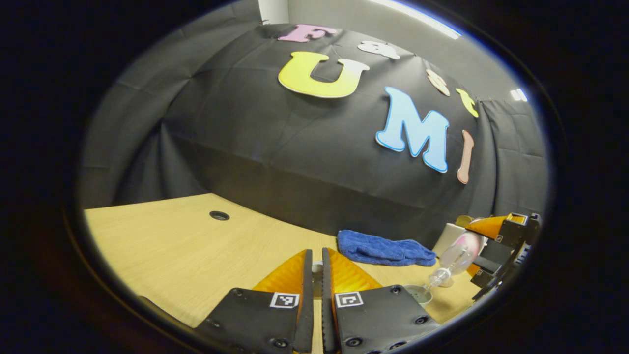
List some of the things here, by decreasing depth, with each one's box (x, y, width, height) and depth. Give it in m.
blue letter M: [375, 87, 74, 86], 0.506 m
yellow letter U: [278, 52, 91, 46], 0.478 m
blue towel: [338, 230, 98, 36], 0.370 m

